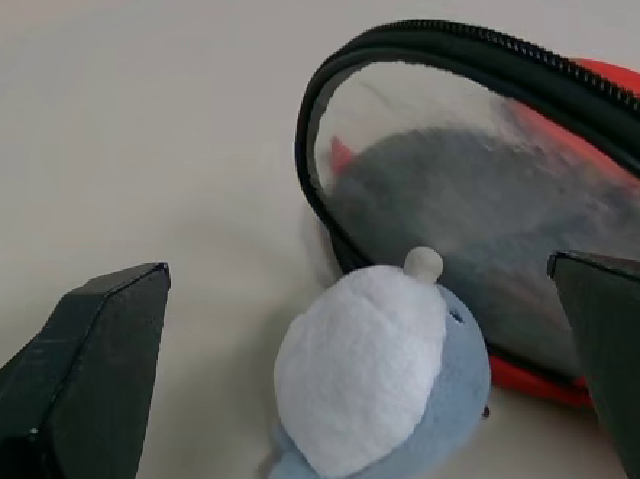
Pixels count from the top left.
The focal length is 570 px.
> Is point [157, 295] less than 14 centimetres out from the lens?
yes
> Is point [330, 413] less than 42 centimetres out from the lens?
yes
> Is point [416, 353] less than 30 centimetres out from the lens?
yes
> Is point [624, 330] less than 3.4 centimetres out from the lens?
no
> Is point [532, 70] less than 25 centimetres out from the lens?
yes
> Is point [440, 290] less than 10 centimetres out from the lens?
no
